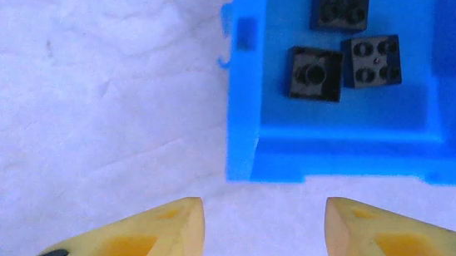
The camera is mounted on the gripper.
Question: Would you say the small black lego at pixel <374, 63> is narrower than 3 inches? Format: JSON
Answer: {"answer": true}

Question: Is the gripper opening of 2.9 inches too narrow to fit around the black square lego at pixel <317, 67>? Format: JSON
Answer: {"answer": false}

Question: To be horizontally centred in the wrist-camera photo, does the small black lego at pixel <374, 63> need to move right or left? Format: JSON
Answer: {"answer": "left"}

